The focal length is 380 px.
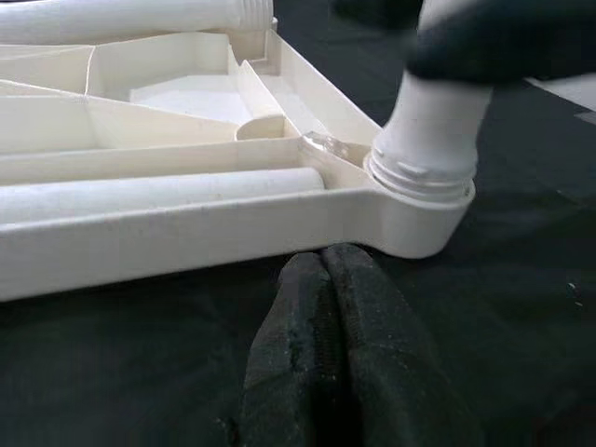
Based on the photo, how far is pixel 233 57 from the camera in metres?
0.34

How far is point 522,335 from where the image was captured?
16.7 cm

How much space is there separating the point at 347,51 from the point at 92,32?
0.27m

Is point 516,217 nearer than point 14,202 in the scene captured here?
No

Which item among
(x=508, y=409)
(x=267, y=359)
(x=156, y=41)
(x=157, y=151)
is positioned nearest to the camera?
(x=267, y=359)

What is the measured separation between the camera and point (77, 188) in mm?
163

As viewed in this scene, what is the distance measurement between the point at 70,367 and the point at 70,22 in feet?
0.97

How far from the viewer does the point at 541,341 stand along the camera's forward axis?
6.51 inches

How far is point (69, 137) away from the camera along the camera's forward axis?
0.23 meters

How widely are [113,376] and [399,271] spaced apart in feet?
0.44

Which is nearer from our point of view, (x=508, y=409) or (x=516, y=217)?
(x=508, y=409)

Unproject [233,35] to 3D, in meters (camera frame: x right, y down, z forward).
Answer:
(-0.059, -0.177, 0.361)

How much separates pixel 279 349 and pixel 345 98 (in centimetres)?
22.4

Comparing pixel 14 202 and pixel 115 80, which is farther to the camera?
pixel 115 80

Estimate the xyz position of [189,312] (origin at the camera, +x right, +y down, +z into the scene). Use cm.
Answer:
(-4.6, 3.9, 16.6)

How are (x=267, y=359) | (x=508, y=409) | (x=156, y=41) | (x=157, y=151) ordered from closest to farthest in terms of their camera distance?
(x=267, y=359) < (x=508, y=409) < (x=157, y=151) < (x=156, y=41)

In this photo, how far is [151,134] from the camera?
22.9 cm

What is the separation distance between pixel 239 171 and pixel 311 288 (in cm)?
12.7

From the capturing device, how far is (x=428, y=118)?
0.529ft

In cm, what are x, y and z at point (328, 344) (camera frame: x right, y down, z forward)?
(0.5, 2.0, 6.3)

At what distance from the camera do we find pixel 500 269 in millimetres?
199

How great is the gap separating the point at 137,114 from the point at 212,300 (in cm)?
12.4

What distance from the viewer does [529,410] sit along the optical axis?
14.2 centimetres
